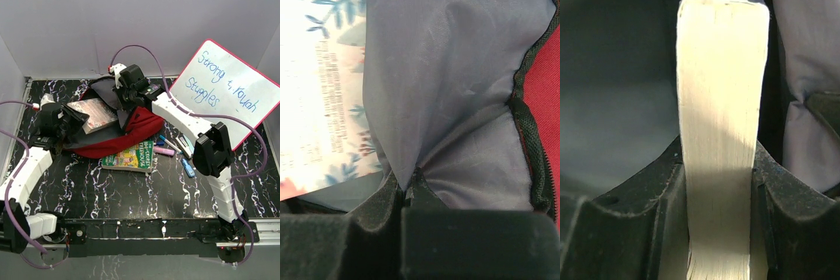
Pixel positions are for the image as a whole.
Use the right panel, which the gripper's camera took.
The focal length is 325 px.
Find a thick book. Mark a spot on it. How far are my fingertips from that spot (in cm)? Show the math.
Where the fingertips would meet: at (718, 142), depth ≈ 14.9 cm
Thick book: at (722, 108), depth ≈ 9.1 cm
Ahead = object depth - fingertip depth = 9.1 - 14.9 = -5.8 cm
Right of the fingertips ≈ 0.2 cm
Down from the fingertips ≈ -1.6 cm
Distance = sqrt(ahead^2 + right^2 + down^2) = sqrt((-5.8)^2 + 0.2^2 + (-1.6)^2) = 6.0 cm
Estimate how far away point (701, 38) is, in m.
0.082
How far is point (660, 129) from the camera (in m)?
0.320
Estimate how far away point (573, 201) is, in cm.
3.6
